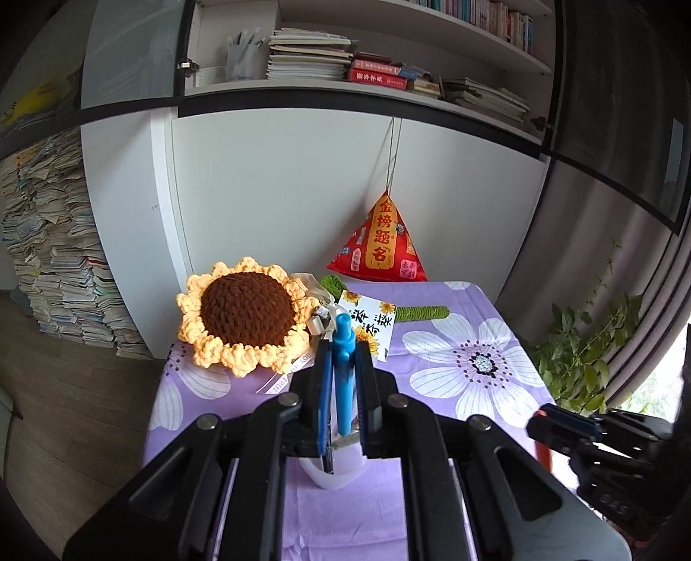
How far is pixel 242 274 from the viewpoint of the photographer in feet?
1.19

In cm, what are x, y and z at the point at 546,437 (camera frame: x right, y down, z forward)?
(12.9, 10.1, 11.2)

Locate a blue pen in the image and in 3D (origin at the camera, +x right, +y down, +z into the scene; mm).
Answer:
[344, 380], at (-1, 50, 127)

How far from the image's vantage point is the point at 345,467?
0.18 meters

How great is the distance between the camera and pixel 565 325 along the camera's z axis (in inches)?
18.22

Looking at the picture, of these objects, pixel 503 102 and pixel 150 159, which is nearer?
pixel 150 159

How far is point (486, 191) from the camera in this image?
65.2cm

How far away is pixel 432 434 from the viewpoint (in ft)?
0.21

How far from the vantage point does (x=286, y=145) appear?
20.18 inches

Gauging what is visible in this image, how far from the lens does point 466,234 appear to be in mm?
731

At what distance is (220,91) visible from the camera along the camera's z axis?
1.376ft

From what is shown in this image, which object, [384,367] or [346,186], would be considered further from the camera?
[346,186]

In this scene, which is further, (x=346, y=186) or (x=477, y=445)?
(x=346, y=186)

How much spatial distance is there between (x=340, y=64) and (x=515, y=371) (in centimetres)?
72.4

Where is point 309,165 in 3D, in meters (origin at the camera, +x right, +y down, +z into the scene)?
(-0.085, -0.261, 0.549)

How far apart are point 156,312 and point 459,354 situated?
787 millimetres

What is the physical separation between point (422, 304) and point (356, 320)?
15.5cm

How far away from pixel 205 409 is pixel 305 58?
2.250 ft

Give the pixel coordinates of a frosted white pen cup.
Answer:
[333, 475]
